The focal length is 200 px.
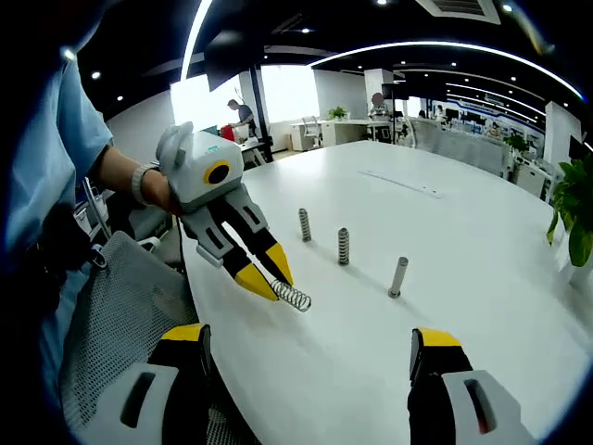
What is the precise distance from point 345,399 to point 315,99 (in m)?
5.263

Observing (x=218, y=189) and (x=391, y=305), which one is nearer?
(x=218, y=189)

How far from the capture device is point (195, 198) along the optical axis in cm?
16.4

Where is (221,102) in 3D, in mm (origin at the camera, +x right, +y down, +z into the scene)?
(-1731, -2775, 3131)

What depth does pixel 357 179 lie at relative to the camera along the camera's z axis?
0.569 m

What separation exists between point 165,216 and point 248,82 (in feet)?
12.057

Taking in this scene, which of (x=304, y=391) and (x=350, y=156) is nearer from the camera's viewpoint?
(x=304, y=391)

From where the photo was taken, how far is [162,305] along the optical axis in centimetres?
22.1

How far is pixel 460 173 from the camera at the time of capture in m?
0.570

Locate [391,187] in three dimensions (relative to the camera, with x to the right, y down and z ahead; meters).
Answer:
(0.238, -0.132, 0.494)

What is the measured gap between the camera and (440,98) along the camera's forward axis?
1889 mm

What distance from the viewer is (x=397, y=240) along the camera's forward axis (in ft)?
1.032

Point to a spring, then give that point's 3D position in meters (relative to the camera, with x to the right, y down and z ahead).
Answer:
(304, 224), at (-0.001, -0.018, 0.330)

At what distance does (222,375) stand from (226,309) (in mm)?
97

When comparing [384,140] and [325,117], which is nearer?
[384,140]

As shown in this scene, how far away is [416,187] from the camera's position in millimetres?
483

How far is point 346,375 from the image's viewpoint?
15.7 cm

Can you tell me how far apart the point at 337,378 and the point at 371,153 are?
2.998 ft
